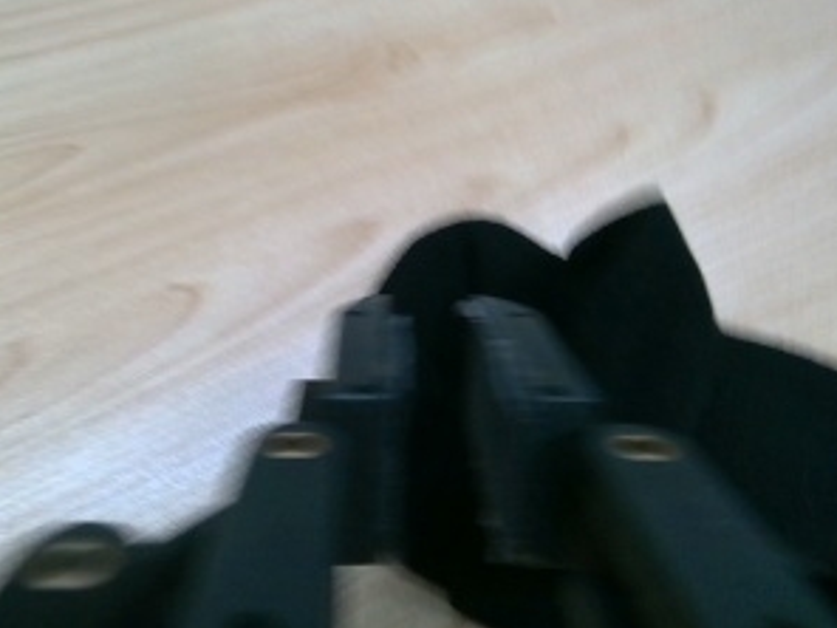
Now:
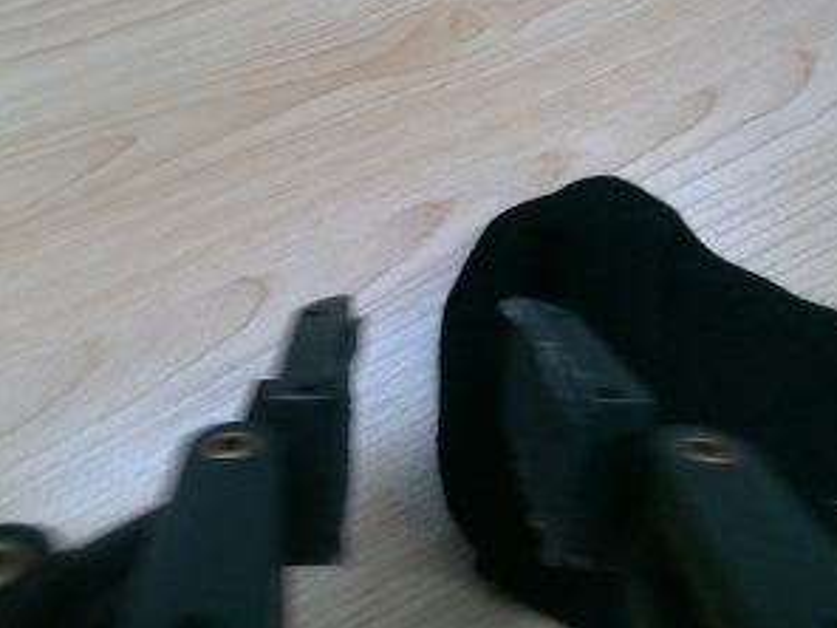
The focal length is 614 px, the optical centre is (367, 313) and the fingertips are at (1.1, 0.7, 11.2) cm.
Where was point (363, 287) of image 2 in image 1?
[292, 297]
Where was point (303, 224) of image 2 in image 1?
[238, 237]
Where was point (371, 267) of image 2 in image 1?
[300, 279]
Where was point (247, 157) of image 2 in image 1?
[187, 171]
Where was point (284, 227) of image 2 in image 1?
[218, 239]
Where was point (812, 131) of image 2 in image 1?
[713, 174]
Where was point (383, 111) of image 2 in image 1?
[320, 134]
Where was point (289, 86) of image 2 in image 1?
[233, 107]
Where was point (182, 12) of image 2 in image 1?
[133, 34]
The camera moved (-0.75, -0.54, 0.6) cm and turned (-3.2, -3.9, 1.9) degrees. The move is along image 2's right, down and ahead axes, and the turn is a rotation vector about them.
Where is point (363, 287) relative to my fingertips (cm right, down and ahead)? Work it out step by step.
Same point in image 1: (292, 297)
Lens distortion: small
Corrected for the turn = (292, 297) rotated by (3.2, 3.9, -1.9) degrees = (333, 265)
Disparity in x = 333 - 363 = -30 px
Pixels from centre = 333 - 367 = -34 px
Depth = (focal length * move right - pixels from centre * move ahead) / disparity = (614 * (-0.75) - (-34) * 0.6) / (-30) = (-460.5 - (-20.4)) / (-30) = -440.1 / (-30) = 14.7 cm
Right of the camera = (x - centre x) * depth / focal length = (363 - 367) * 14.7 / 614 = -0.1 cm
Down from the camera = (y - centre y) * depth / focal length = (287 - 313) * 14.7 / 614 = -0.6 cm
Offset = (right, down, depth) - fingertips = (-0.1, -0.6, 14.7) - (1.1, 0.7, 11.2) = (-1.2, -1.3, 3.5) cm
Would the fingertips close on that exact spot? no
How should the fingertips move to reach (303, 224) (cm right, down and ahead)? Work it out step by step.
Same point in image 1: (238, 237)
Lens distortion: small
Corrected for the turn = (238, 237) rotated by (3.2, 3.9, -1.9) degrees = (277, 207)
Disparity in x = 277 - 303 = -26 px
Pixels from centre = 277 - 367 = -90 px
Depth = (focal length * move right - pixels from centre * move ahead) / disparity = (614 * (-0.75) - (-90) * 0.6) / (-26) = (-460.5 - (-54)) / (-26) = -406.5 / (-26) = 15.6 cm
Right of the camera = (x - centre x) * depth / focal length = (303 - 367) * 15.6 / 614 = -1.6 cm
Down from the camera = (y - centre y) * depth / focal length = (224 - 313) * 15.6 / 614 = -2.3 cm
Offset = (right, down, depth) - fingertips = (-1.6, -2.3, 15.6) - (1.1, 0.7, 11.2) = (-2.7, -3.0, 4.4) cm
Would the fingertips close on that exact spot? no
